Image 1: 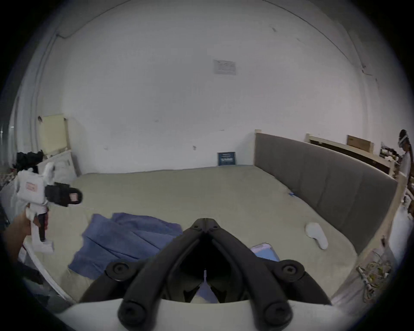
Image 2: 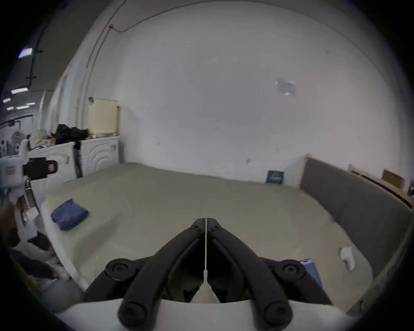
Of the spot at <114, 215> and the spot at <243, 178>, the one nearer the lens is the spot at <114, 215>.
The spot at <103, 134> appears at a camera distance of 114.9 cm.
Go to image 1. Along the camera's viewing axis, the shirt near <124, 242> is 34.5 cm out.
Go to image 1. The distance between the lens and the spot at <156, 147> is 110.7 cm.
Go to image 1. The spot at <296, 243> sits 30.2 cm from the camera.
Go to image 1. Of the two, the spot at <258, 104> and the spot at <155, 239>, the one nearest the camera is the spot at <155, 239>.
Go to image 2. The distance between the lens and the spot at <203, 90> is 107.8 cm.
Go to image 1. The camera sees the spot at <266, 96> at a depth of 104.7 cm.
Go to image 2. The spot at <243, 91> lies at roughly 100.0 cm from the camera.
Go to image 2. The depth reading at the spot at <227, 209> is 64.4 cm.
